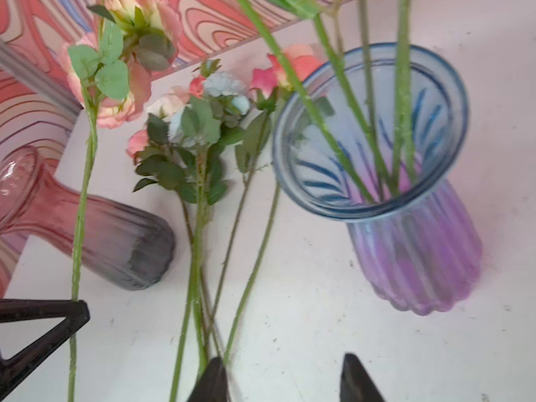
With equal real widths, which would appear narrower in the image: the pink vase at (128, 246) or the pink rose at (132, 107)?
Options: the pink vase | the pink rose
the pink vase
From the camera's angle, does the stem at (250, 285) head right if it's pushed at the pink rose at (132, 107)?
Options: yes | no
no
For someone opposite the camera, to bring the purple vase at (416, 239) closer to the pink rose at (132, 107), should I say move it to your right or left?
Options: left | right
right
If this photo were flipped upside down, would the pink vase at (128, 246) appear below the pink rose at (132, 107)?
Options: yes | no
no
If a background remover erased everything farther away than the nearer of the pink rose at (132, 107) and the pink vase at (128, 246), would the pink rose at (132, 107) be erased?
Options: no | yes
no
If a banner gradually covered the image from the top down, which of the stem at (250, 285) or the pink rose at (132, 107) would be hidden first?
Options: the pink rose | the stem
the pink rose
